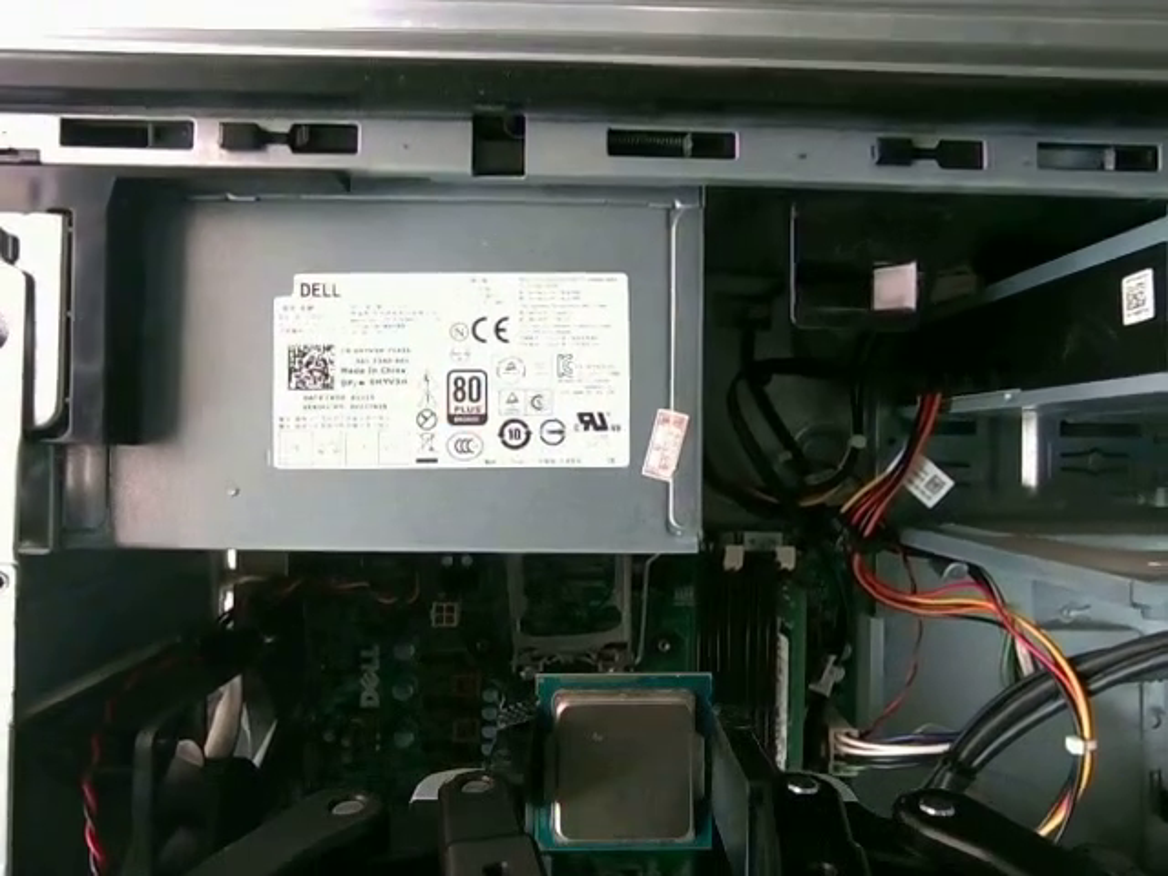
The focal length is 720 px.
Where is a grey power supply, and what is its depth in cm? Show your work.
Position in the image: (402, 365)
Endpoints: (142, 367), (700, 372)
Span in pixels = sqrt((700 - 142)^2 + (372 - 367)^2) = 558 px
True span ≈ 12.2 cm
Depth = focal length * true span / span in pixels = 720 * 12.2 / 558 = 15.7 cm
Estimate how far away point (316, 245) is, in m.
0.157
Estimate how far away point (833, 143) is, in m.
0.150
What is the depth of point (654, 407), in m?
0.159
